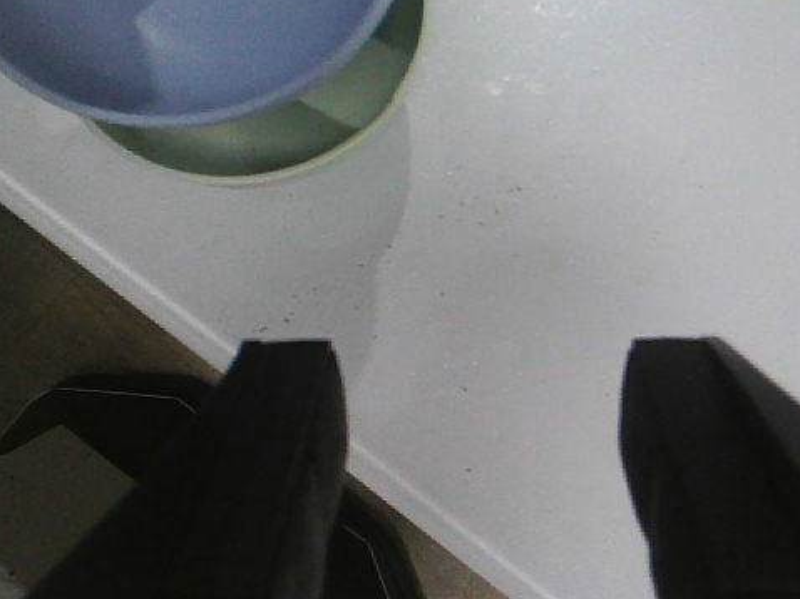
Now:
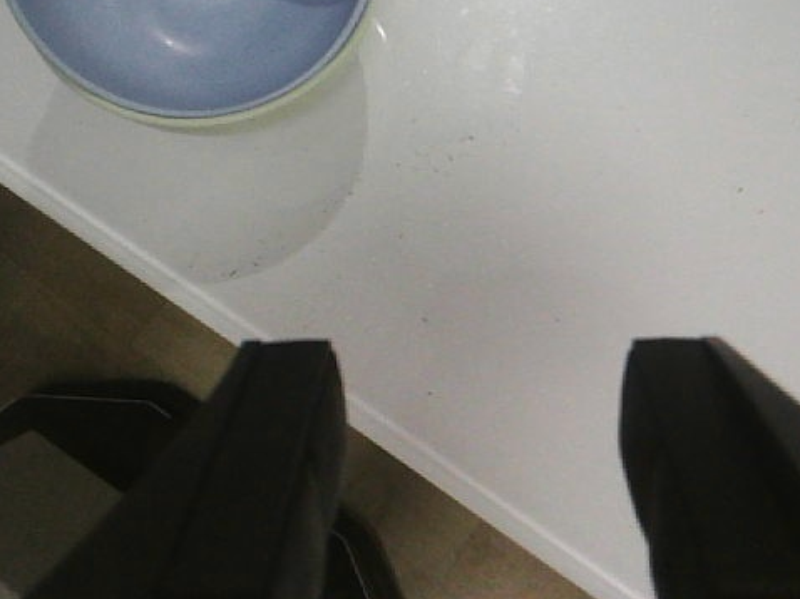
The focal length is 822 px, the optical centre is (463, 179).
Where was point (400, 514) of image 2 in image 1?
hidden
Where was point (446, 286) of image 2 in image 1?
[487, 351]
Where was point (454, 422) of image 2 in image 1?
[492, 499]
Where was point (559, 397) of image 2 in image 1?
[605, 476]
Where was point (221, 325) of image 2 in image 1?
hidden
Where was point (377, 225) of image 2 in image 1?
[416, 281]
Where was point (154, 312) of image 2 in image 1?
hidden
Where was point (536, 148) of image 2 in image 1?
[587, 202]
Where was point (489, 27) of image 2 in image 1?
[540, 69]
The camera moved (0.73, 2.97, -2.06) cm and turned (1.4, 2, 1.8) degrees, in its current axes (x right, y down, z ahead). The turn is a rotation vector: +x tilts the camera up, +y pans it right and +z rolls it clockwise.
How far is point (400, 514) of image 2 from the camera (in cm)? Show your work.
In image 1: hidden, so can't triangulate
Depth by eye ≈ 103.9 cm
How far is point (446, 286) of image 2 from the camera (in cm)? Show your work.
In image 1: (487, 351)
Lens distortion: small
With the camera's turn undone = (487, 351) rotated by (-1.4, -2, -1.8) degrees = (464, 372)
Disparity in y = 372 - 286 = 86 px
Pixels from centre = 372 - 179 = 193 px
Depth = (focal length × move down - pixels from centre × move ahead) / disparity = (822 × 2.97 - 193 × (-2.06)) / 86 = (2441.34 - (-397.58)) / 86 = 2838.92 / 86 = 33.0 cm
